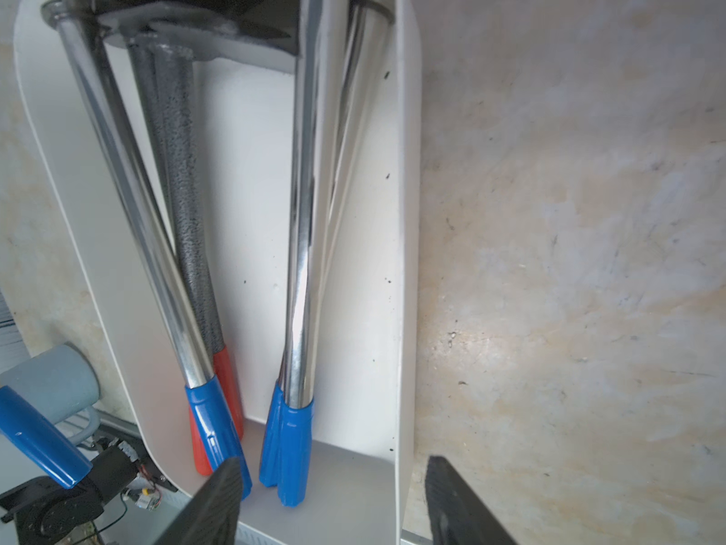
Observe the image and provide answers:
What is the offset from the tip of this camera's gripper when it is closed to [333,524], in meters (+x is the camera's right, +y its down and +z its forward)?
(-0.017, 0.136, 0.145)

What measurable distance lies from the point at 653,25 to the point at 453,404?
219 mm

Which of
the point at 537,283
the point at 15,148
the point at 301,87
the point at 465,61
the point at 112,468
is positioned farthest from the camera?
the point at 112,468

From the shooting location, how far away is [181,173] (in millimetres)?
202

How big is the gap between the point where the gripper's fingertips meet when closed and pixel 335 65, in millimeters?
146

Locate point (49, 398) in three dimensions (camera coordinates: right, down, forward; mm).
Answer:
(-414, 155, 359)

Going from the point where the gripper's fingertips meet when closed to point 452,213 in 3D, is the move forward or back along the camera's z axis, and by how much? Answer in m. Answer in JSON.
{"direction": "forward", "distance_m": 0.104}

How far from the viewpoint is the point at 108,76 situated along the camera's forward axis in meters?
0.178

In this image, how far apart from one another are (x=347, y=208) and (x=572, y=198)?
5.05 inches

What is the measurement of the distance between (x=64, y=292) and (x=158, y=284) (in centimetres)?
31.2

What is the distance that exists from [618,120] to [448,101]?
0.260 feet

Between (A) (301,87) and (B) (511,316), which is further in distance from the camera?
(B) (511,316)

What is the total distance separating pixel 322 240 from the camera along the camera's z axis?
0.554ft

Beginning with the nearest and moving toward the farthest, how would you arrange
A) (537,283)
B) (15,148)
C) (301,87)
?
1. (301,87)
2. (537,283)
3. (15,148)

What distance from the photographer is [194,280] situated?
0.741 ft

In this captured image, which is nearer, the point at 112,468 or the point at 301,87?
the point at 301,87

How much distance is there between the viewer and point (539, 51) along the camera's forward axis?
0.528ft

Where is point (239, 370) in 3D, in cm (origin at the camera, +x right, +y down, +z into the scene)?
(-12.6, 9.3, 29.7)

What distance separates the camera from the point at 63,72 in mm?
191

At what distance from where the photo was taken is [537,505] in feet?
0.777

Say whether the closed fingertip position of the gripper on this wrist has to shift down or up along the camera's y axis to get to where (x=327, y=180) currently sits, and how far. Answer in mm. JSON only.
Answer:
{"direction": "up", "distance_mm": 98}

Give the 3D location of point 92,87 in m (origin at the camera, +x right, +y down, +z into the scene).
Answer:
(-0.164, -0.104, 0.174)

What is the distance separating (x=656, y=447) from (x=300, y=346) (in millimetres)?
223

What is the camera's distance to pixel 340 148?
16.7 cm

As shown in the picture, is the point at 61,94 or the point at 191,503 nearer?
the point at 191,503

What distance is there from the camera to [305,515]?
244 millimetres

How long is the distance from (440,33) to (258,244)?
6.84 inches
